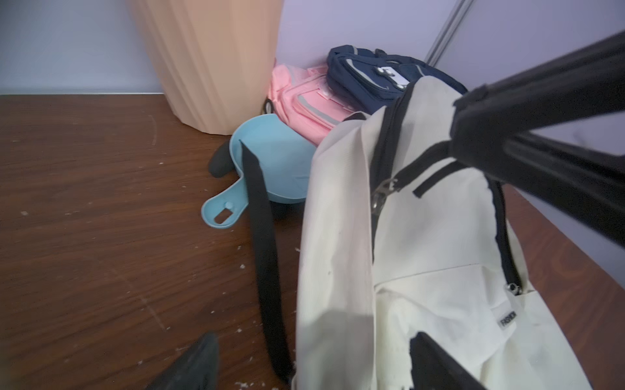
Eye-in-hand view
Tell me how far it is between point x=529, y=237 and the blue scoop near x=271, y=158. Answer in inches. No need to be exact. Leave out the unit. 21
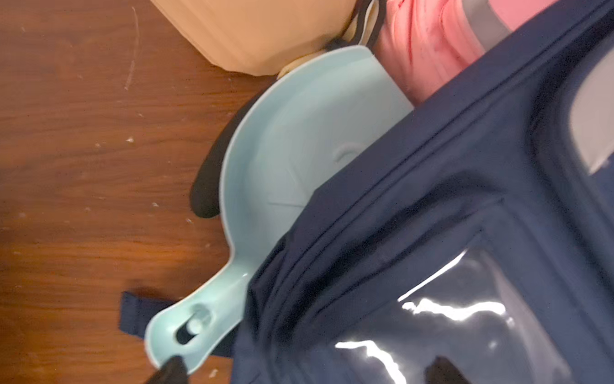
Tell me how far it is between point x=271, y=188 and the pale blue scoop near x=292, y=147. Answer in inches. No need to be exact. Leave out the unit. 1
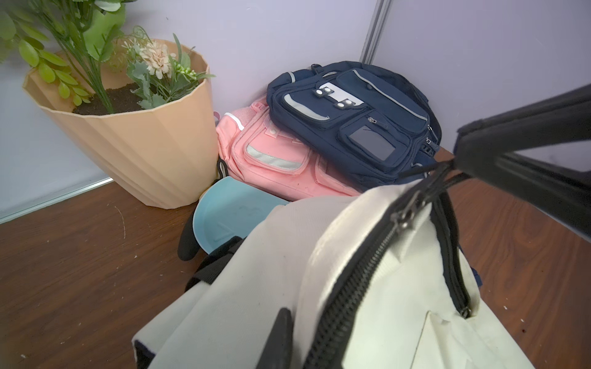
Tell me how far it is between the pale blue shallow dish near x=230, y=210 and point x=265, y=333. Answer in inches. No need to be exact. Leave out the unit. 10
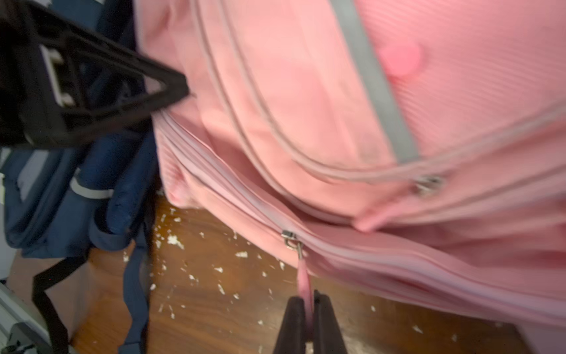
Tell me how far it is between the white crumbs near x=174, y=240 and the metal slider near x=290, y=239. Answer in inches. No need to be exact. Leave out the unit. 7
